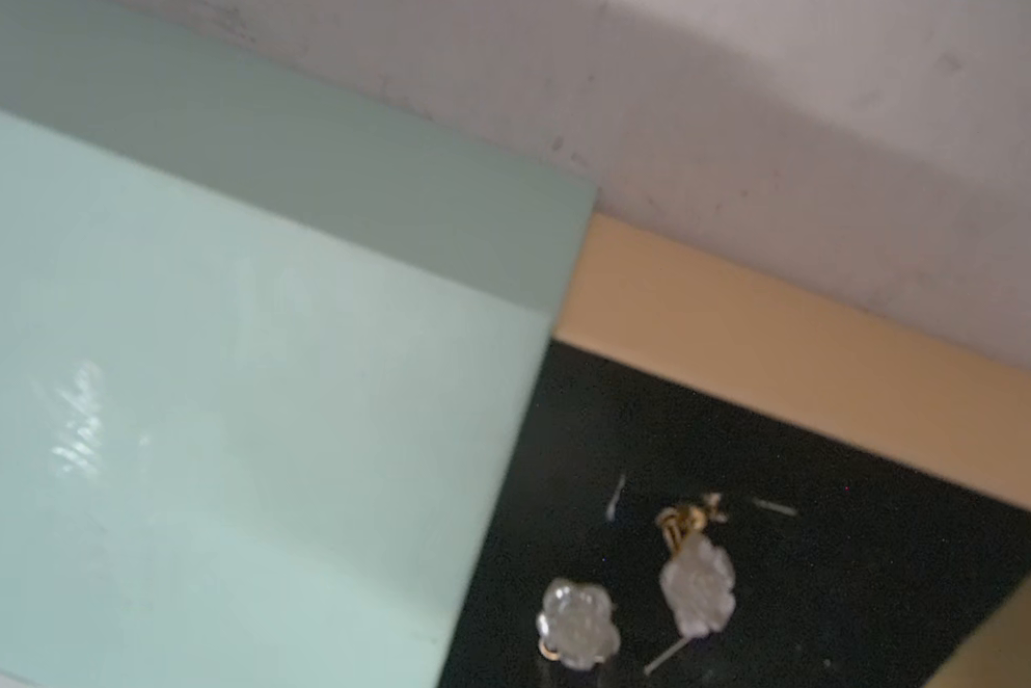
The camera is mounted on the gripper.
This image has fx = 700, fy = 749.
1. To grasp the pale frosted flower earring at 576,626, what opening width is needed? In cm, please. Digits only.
1.2
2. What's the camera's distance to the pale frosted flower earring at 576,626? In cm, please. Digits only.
10.6
